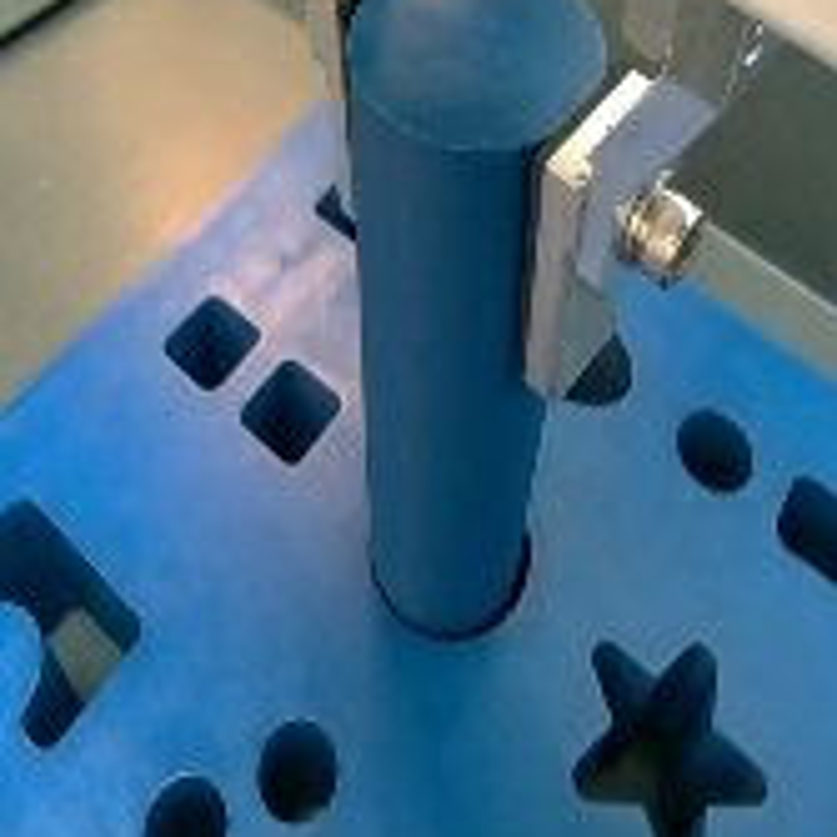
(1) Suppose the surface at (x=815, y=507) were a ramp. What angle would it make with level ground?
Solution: About 84 deg
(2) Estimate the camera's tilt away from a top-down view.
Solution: About 38 deg
